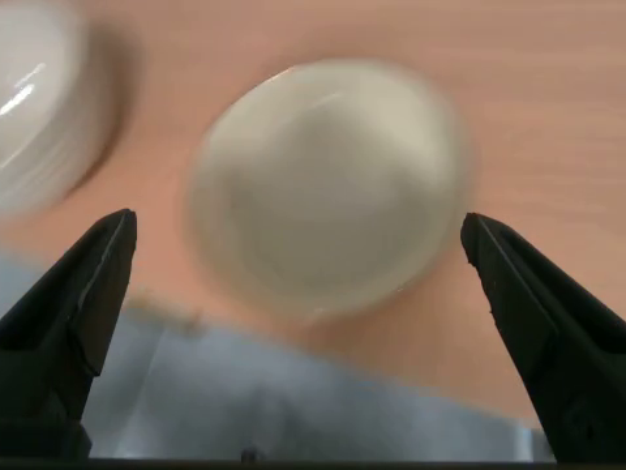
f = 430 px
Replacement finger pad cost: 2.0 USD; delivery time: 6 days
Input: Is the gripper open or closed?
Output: It is open.
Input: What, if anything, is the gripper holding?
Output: Nothing appears to be held.
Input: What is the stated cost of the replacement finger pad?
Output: The stated cost of the replacement finger pad is 2.0 USD.
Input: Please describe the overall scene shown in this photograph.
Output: The photograph is a blurry view from above of a light brown, wood-like surface bearing a round, pale dish, with part of another white dish at the upper left. Two dark gripper fingers enter from the left and right sides. A grey area is visible beyond the edge of the surface at the bottom.
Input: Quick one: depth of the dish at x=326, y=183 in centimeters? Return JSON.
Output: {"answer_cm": 21.4}
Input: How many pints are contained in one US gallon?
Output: Eight pints.
